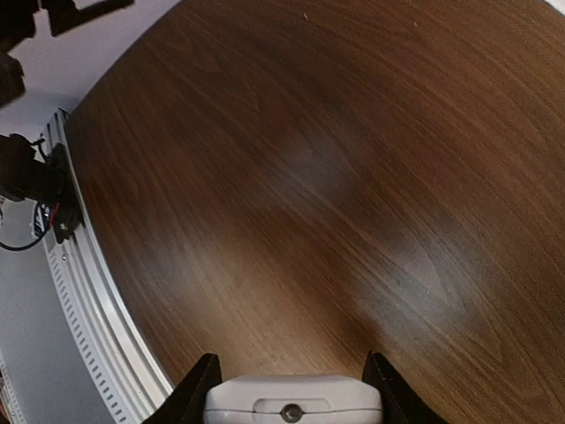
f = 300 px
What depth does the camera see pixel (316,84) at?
30.9 cm
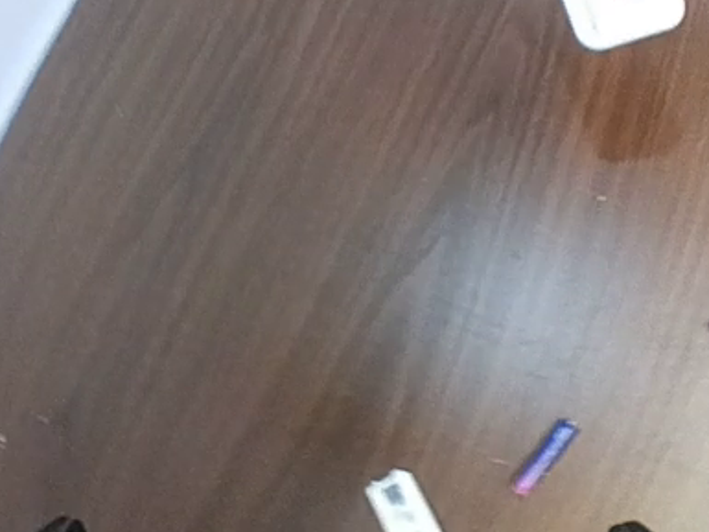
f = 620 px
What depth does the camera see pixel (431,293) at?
33.3 cm
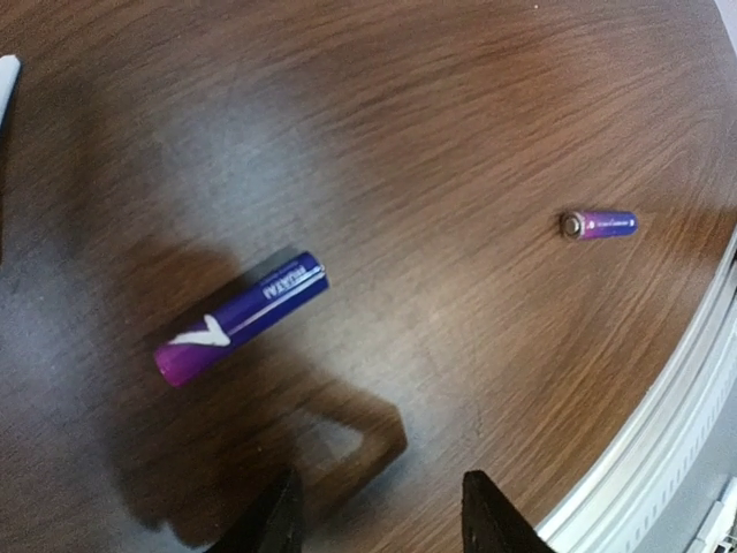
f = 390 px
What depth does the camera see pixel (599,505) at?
16.2 cm
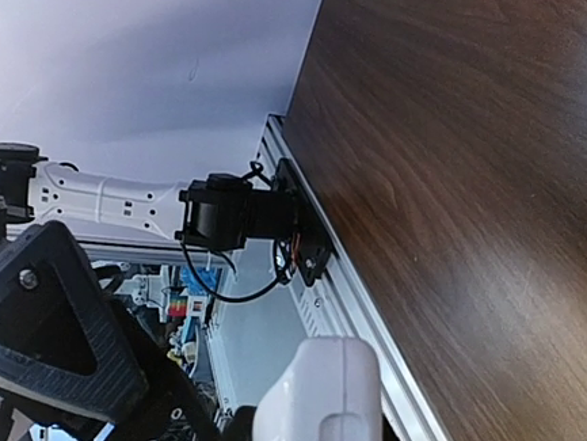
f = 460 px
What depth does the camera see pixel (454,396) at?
31.4 cm
